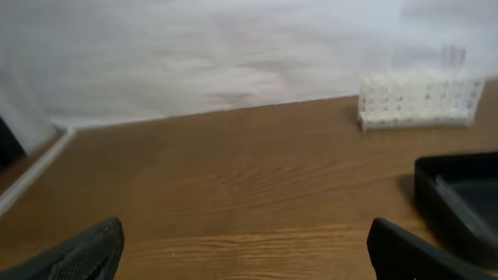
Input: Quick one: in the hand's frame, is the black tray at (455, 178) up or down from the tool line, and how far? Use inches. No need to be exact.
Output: It's 4 in down.
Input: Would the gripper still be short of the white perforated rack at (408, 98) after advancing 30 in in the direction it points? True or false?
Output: False.
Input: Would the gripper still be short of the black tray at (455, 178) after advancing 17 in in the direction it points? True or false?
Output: False.
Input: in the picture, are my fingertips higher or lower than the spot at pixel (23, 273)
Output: The fingertips are higher in the picture.
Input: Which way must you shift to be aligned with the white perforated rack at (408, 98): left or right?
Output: I'd say right.
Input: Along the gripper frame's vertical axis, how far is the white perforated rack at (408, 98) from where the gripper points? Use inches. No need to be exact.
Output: The gripper should go 2 in down.
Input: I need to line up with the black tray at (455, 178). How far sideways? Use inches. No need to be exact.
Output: Just about 10 in right.
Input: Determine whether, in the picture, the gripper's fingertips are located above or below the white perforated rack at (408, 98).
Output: In the picture, the gripper's fingertips are below the white perforated rack at (408, 98).
